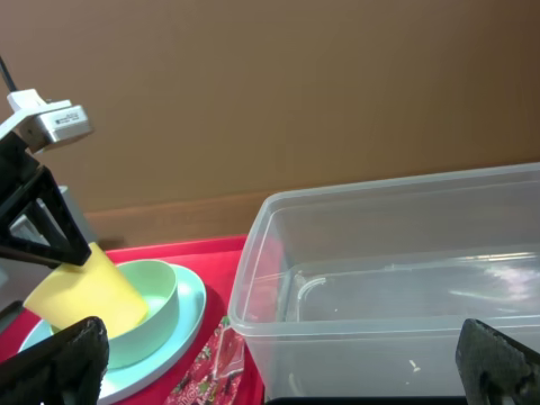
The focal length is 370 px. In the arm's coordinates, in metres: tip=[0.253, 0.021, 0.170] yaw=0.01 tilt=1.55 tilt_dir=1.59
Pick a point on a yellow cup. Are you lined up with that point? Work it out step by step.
Yellow cup: at (81, 291)
Spot straight below the gripper: below the image
Offset right in the image: about -0.185 m
Offset up in the image: about 0.164 m
Image right, in the arm's axes = (cos(yaw), sin(yaw)) = (cos(0.01), sin(0.01)) = (1.000, 0.010)
Image up, in the arm's axes = (-sin(yaw), cos(yaw)) = (-0.010, 1.000)
Move = offset right * image right + offset up * image up = -0.185 * (1.000, 0.010) + 0.164 * (-0.010, 1.000) = (-0.187, 0.162) m
New position = tip + move = (0.253, 0.021) + (-0.187, 0.162) = (0.066, 0.183) m
Distance to move = sqrt((-0.187)^2 + 0.162^2) = 0.247 m
Lined up (within 0.02 m)? 0.247 >= 0.02, so no
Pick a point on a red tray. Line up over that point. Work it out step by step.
Red tray: at (209, 257)
Spot straight below the gripper: below the image
Offset right in the image: about -0.129 m
Offset up in the image: about 0.318 m
Image right, in the arm's axes = (cos(yaw), sin(yaw)) = (cos(0.01), sin(0.01)) = (1.000, 0.010)
Image up, in the arm's axes = (-sin(yaw), cos(yaw)) = (-0.010, 1.000)
Move = offset right * image right + offset up * image up = -0.129 * (1.000, 0.010) + 0.318 * (-0.010, 1.000) = (-0.132, 0.317) m
New position = tip + move = (0.253, 0.021) + (-0.132, 0.317) = (0.121, 0.338) m
Distance to move = sqrt((-0.132)^2 + 0.317^2) = 0.343 m
Lined up to begin with (within 0.02 m)? 0.343 >= 0.02, so no
